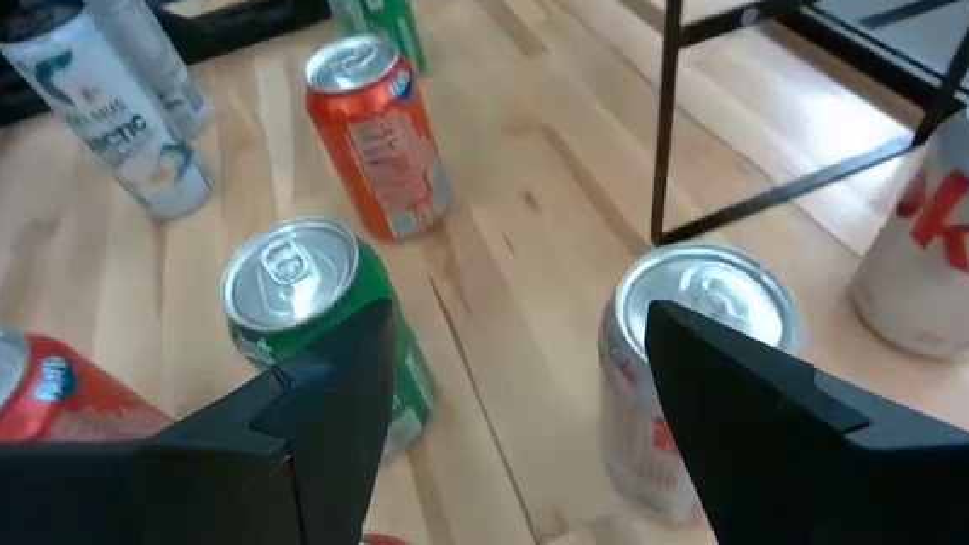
How far would the fingers have to move in a straight line to touch the silver can at pixel <57, 50>?
(A) 6.6 in (B) 14.3 in (C) 66.7 in (D) 30.9 in
B
The orange-red can at pixel <363, 96> — left of the gripper or not?
(A) Yes (B) No
A
Self-check: in my camera frame, up or down to aim at the orange-red can at pixel <363, 96>?
(A) up (B) down
A
What side-to-side motion aligns the claw with the white-and-red can at pixel <942, 280>?
(A) right 7.2 in (B) left 7.2 in
A
How far forward is the white-and-red can at pixel <942, 280>, measured from the fingertips along where the gripper points?
(A) 2.2 in (B) 1.6 in (C) 4.5 in (D) 3.1 in
C
